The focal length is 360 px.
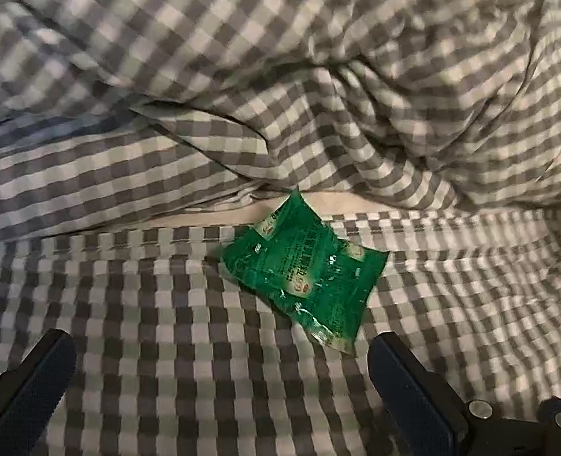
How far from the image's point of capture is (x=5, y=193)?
0.158m

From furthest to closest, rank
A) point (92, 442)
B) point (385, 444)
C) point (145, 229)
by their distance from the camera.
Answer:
point (145, 229)
point (385, 444)
point (92, 442)

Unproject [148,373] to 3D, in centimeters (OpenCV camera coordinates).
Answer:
(-6.2, 7.2, 15.5)

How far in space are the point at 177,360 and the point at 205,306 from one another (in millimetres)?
34

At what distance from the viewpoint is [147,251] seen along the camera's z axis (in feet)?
0.653

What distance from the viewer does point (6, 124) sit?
0.157 meters

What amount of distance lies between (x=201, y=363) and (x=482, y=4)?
276mm

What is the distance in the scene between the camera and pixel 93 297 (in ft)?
0.570

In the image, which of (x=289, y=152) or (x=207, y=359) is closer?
(x=207, y=359)

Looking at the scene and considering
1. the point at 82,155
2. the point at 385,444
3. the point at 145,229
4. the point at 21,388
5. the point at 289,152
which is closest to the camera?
the point at 21,388

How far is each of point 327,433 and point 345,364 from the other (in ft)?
0.128

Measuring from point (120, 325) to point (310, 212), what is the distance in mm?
124

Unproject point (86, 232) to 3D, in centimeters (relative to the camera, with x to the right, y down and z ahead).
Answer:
(-12.0, 0.3, 19.9)

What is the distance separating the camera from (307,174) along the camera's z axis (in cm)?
24.9

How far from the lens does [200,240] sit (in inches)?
8.33

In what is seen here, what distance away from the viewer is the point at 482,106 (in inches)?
8.36

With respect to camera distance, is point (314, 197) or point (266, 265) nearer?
point (266, 265)

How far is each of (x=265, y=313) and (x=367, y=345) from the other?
6.1 cm

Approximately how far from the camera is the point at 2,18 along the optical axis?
100mm

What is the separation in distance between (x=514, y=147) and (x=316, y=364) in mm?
223

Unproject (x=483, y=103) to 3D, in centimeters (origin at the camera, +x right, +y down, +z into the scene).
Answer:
(14.6, -8.5, 21.0)

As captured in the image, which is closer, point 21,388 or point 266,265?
point 21,388

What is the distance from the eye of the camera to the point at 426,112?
0.225 m
